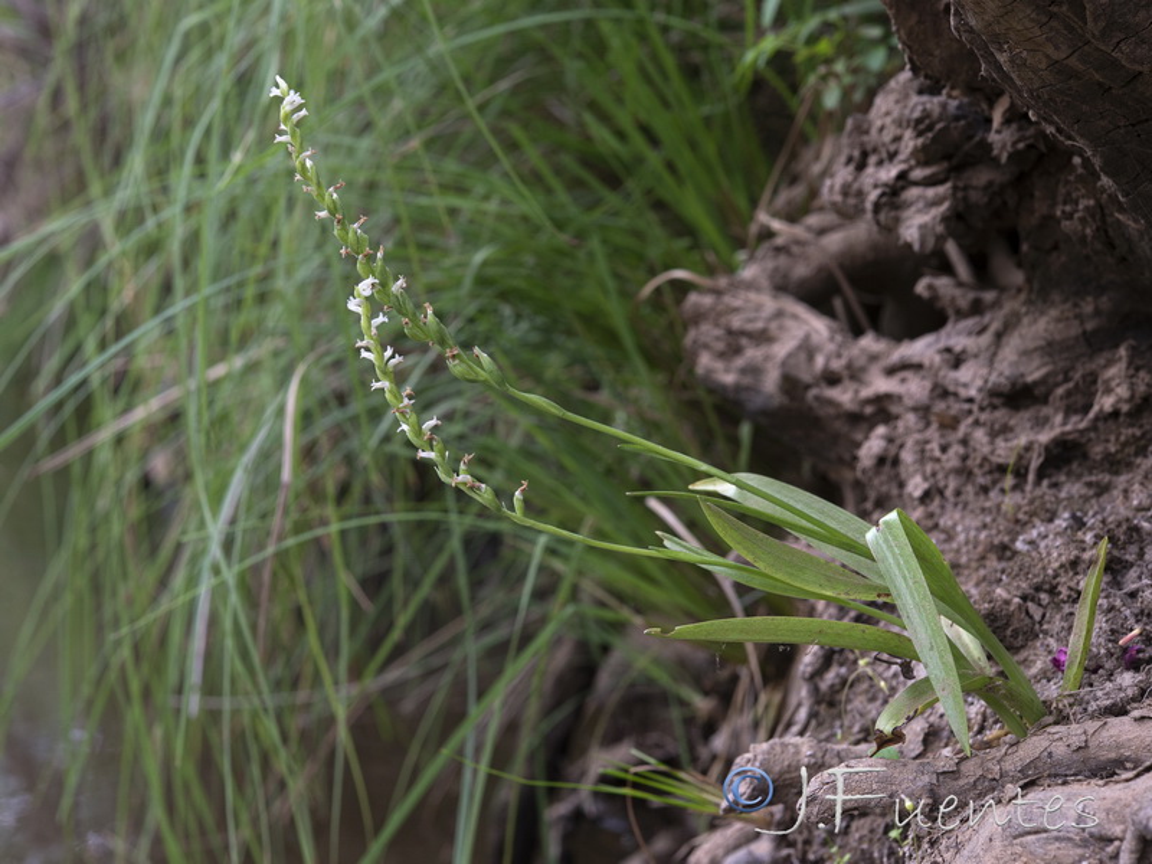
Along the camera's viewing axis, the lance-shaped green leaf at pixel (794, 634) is 54.6 centimeters out.
